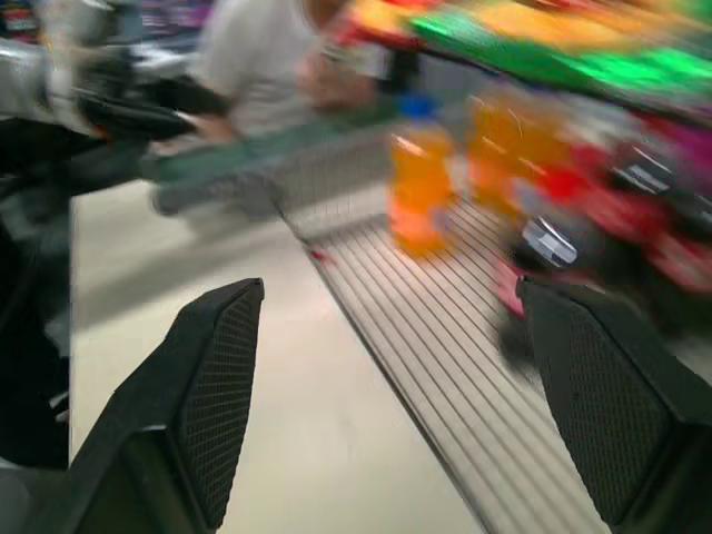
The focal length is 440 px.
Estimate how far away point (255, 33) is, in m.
0.840
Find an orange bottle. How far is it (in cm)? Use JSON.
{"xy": [421, 145], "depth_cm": 38.1}
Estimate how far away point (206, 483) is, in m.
0.066
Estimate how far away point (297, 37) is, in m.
0.856
